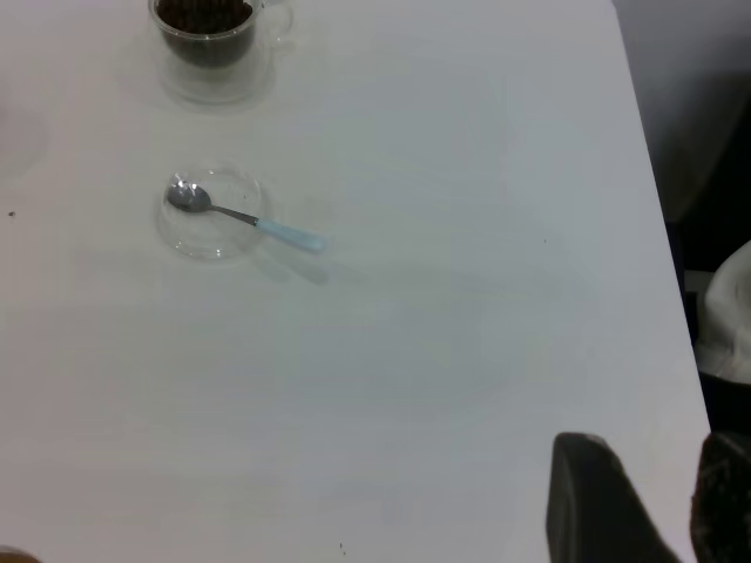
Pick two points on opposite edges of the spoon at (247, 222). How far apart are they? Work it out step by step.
Actual span ≈ 12.7 cm
Edges: (169, 188), (317, 253)
Apparent span = √((317 - 169)² + (253 - 188)²) = 162 px
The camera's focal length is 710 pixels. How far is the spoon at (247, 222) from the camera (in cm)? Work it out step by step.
Distance from the camera = focal length × actual span / apparent span = 710 × 12.7 / 162 = 55.7 cm
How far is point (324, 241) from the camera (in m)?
0.556
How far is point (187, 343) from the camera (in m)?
0.503
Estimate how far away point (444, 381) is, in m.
0.502
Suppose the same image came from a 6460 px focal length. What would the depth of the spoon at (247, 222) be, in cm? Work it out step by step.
Distance from the camera = focal length × actual span / apparent span = 6460 × 12.7 / 162 = 506.4 cm
